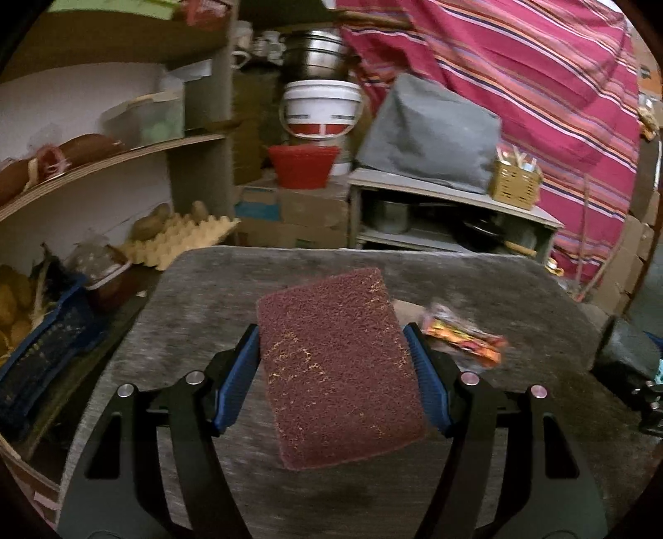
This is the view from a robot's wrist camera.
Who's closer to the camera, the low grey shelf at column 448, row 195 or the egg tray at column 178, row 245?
The egg tray
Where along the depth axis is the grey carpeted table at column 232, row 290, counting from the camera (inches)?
Roughly 12.8 inches
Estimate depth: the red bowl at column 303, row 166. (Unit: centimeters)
Roughly 69.1 centimeters
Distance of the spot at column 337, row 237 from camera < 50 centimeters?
No
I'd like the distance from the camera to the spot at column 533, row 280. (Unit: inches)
Roughly 14.5 inches
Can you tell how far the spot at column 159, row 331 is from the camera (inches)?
Roughly 9.8 inches
